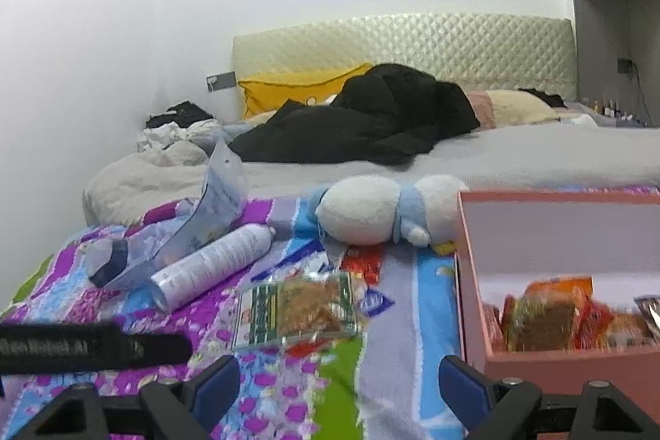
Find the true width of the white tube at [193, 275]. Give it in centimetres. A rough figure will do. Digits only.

5

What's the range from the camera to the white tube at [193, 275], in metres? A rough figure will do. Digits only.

0.51

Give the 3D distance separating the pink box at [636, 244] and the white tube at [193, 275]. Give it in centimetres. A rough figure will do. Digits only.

61

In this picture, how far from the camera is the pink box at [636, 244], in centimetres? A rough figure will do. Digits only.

42

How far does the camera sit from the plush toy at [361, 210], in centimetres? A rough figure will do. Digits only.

54

